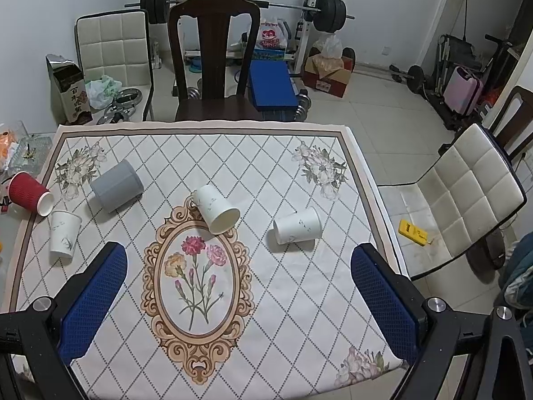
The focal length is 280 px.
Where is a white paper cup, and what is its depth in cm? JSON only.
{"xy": [219, 213], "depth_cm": 52.6}
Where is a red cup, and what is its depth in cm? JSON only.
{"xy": [26, 193], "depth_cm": 50.4}
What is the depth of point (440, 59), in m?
2.227
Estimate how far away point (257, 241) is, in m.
0.565
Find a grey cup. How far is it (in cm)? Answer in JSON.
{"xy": [119, 184], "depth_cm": 54.5}
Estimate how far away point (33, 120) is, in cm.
90.7
